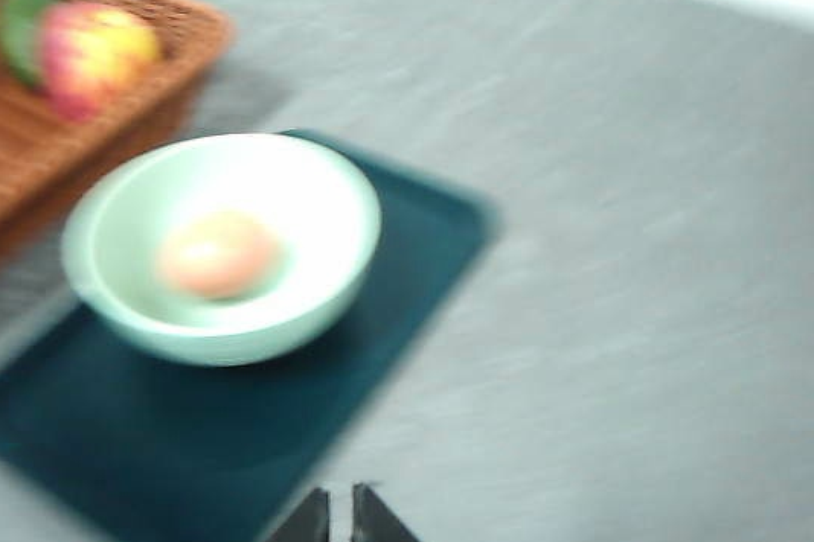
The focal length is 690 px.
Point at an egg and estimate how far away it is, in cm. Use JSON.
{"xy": [215, 258], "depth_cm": 34.0}
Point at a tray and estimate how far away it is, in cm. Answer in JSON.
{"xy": [176, 455], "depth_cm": 31.0}
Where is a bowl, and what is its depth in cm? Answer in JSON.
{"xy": [293, 184], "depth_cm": 35.9}
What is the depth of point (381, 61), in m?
0.508
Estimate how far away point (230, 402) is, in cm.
32.7
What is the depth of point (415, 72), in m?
0.499
